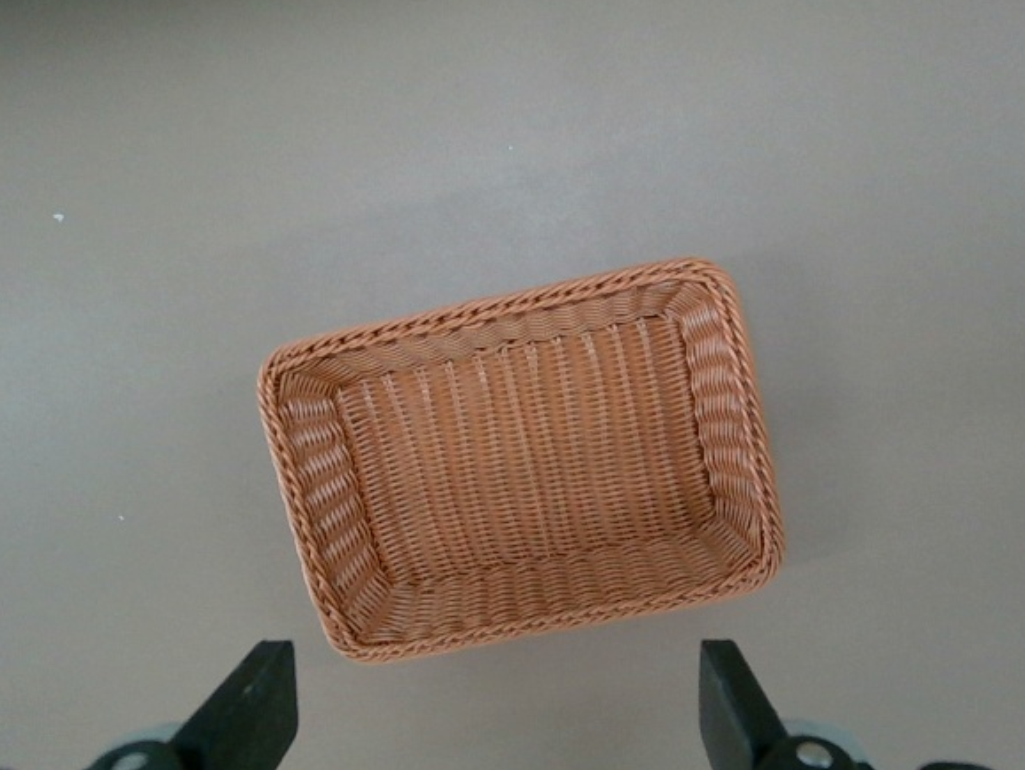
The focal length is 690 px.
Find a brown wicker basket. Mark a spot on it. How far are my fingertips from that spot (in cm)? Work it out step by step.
Where the fingertips would meet: pixel (499, 656), depth ≈ 16.4 cm
Brown wicker basket: pixel (504, 311), depth ≈ 47.2 cm
Ahead = object depth - fingertip depth = 47.2 - 16.4 = 30.8 cm
Right of the fingertips ≈ -1.6 cm
Down from the fingertips ≈ -12.0 cm
Total distance = √(ahead² + right² + down²) = √(30.8² + (-1.6)² + (-12.0)²) = 33.1 cm
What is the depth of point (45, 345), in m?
0.55
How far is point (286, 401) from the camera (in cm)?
49.3
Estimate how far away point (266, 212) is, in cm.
52.9
